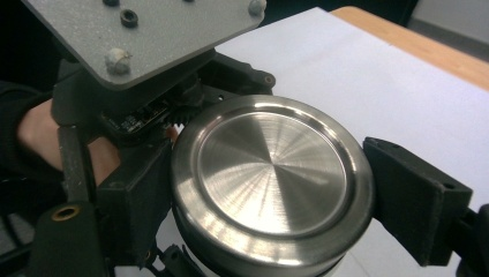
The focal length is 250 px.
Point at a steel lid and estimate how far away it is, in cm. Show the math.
Pixel: (273, 184)
Edge pixels: (173, 185), (373, 185)
Span in pixels = 373 - 173 = 200 px
Actual span ≈ 6.3 cm
Distance from the camera = focal length × actual span / span in pixels = 250 × 6.3 / 200 = 7.9 cm
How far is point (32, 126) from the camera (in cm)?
15.8
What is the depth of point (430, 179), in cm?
6.4
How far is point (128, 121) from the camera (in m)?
0.103
